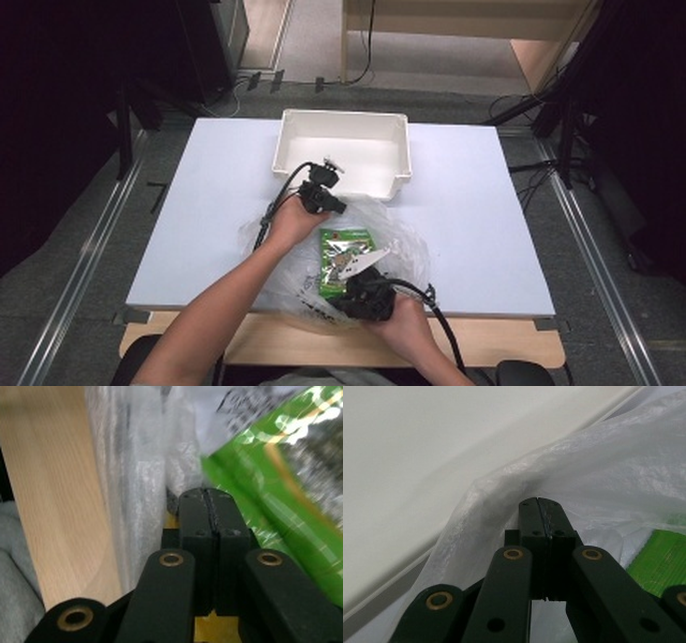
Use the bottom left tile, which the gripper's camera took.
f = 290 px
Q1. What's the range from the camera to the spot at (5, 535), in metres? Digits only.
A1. 0.241

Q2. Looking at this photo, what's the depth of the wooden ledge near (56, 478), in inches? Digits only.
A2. 7.2

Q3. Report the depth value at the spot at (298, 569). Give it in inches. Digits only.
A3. 2.7

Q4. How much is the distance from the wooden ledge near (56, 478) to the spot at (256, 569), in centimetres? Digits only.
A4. 14.9

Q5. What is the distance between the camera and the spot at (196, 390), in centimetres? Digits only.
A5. 13.9

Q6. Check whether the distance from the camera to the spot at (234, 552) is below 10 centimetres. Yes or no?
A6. Yes.

